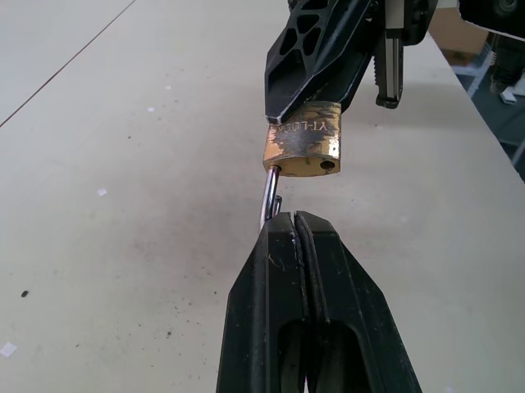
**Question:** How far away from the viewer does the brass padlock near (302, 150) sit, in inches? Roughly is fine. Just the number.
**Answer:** 4

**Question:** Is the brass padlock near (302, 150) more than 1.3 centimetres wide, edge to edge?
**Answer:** yes

